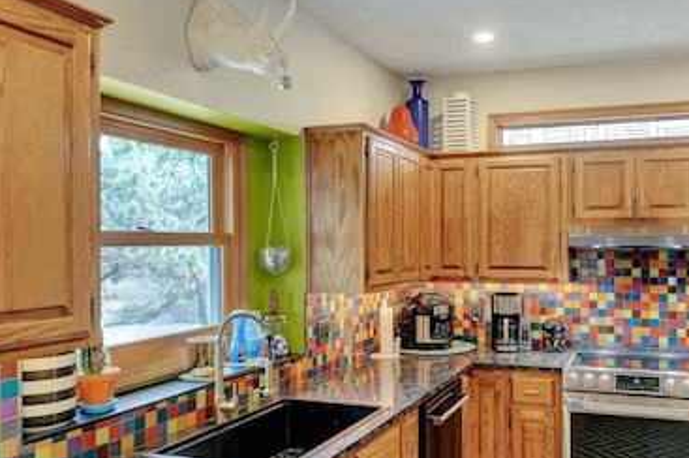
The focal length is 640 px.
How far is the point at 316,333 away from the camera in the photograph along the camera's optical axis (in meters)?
3.19

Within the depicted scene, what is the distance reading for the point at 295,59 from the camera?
10.2 feet

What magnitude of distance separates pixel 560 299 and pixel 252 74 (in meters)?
2.34

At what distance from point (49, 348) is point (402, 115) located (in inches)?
108

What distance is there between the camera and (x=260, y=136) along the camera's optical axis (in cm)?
315

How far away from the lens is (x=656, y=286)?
143 inches

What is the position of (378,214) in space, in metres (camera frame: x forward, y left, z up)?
(3.29, -0.18, 0.07)

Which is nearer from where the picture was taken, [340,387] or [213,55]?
[213,55]

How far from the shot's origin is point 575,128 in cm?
392

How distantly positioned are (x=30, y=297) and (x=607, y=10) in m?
2.70

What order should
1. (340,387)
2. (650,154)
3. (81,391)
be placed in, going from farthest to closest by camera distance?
(650,154) > (340,387) > (81,391)

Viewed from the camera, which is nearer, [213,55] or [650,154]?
[213,55]

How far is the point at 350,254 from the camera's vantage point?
3109 mm

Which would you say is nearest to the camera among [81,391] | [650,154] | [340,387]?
[81,391]

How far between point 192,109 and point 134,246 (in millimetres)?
573

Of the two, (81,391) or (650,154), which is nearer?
(81,391)

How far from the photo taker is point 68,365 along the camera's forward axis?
1.95 metres

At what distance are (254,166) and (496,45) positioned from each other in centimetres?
150

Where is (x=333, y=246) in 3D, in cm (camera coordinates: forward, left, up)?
(314, 5, -9)

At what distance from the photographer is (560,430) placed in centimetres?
331

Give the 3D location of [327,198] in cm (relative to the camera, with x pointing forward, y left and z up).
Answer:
(318, 7, 15)

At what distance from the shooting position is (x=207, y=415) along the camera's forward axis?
2473 millimetres

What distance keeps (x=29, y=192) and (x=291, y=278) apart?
1.78 metres
